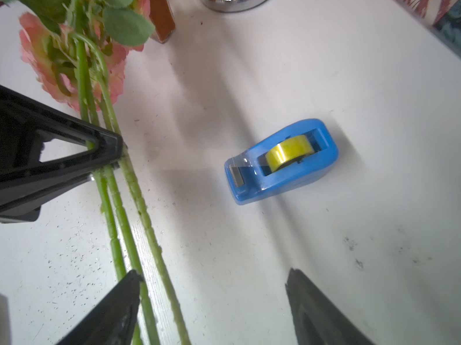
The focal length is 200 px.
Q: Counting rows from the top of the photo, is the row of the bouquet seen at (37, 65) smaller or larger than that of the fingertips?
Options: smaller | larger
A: smaller
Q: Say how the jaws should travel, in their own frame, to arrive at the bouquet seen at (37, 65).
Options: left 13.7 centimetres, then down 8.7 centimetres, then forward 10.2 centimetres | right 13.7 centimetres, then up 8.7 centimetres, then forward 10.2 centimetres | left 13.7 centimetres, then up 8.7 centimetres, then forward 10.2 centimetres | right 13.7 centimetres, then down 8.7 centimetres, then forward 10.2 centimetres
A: left 13.7 centimetres, then up 8.7 centimetres, then forward 10.2 centimetres
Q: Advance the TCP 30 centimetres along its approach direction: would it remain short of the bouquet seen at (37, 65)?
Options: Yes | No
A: No
